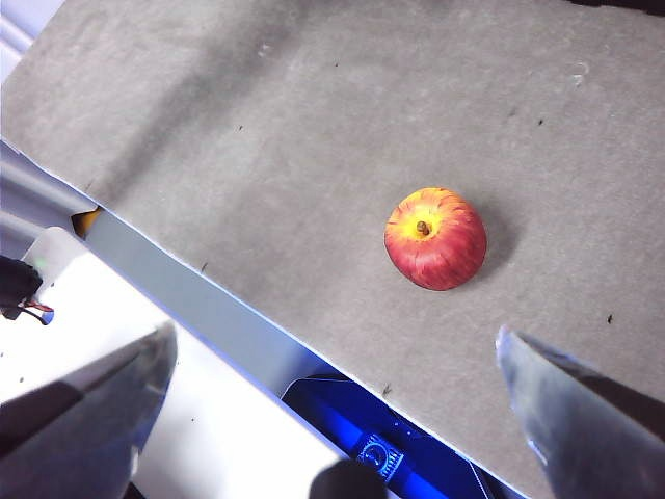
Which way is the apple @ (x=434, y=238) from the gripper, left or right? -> Right.
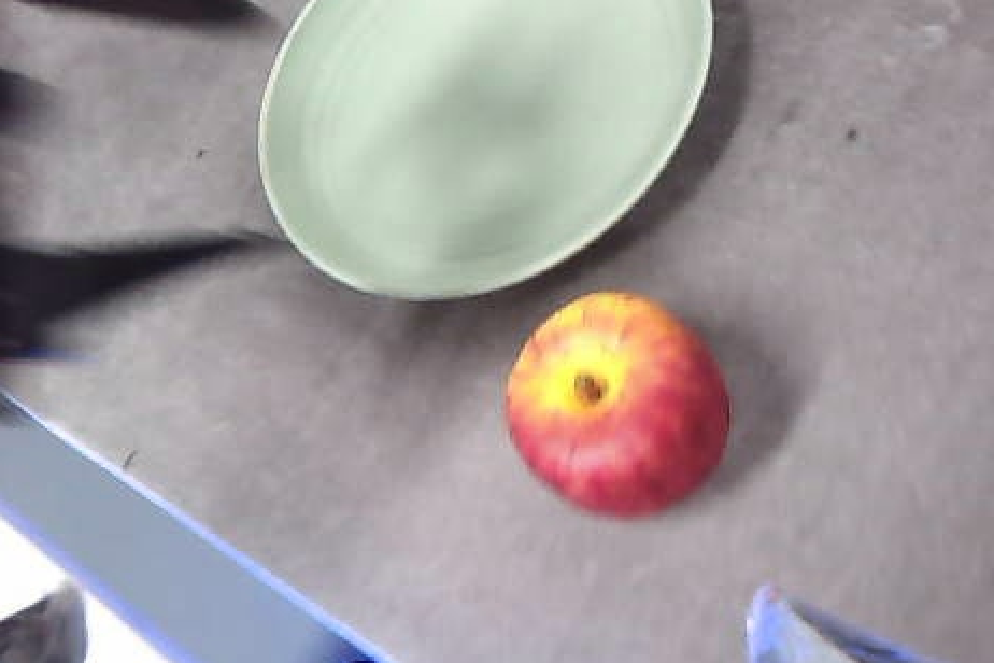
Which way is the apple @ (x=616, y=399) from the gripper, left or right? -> Right.
